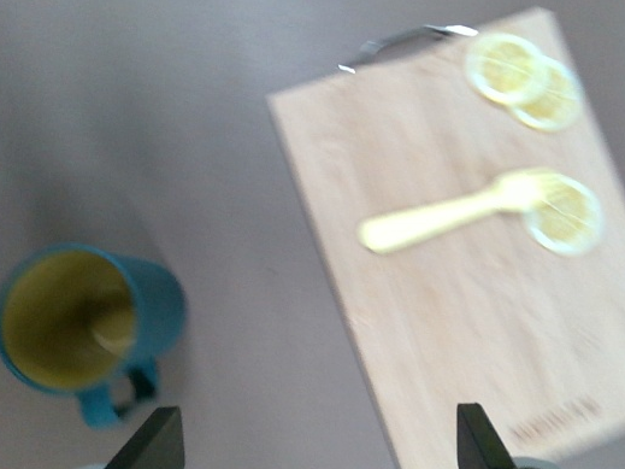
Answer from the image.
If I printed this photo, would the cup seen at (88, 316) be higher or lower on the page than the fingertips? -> Higher.
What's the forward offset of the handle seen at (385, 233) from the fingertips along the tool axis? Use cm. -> 18.5 centimetres.
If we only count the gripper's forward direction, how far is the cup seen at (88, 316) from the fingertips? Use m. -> 0.174 metres.
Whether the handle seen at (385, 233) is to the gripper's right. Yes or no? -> Yes.
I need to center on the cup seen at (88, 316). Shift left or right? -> Left.
